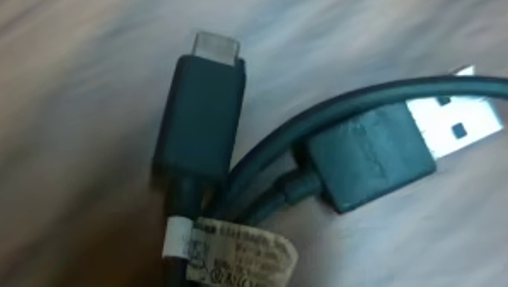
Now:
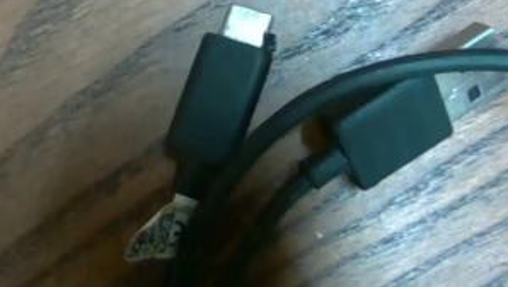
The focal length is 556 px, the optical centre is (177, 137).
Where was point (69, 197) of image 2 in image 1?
out of view
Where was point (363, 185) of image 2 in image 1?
moved
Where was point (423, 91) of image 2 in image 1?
moved
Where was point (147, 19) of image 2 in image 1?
out of view
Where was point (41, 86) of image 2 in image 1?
out of view
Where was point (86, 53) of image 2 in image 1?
out of view
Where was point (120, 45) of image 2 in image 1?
out of view
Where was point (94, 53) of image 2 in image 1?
out of view
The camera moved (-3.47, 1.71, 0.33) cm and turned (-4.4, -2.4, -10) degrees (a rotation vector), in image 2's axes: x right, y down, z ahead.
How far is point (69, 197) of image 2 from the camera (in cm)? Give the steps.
Match in image 1: out of view, so can't triangulate
Depth by eye ≈ 10.2 cm
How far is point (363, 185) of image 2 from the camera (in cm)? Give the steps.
Match in image 1: it moved, so can't triangulate
Depth by eye ≈ 9.3 cm
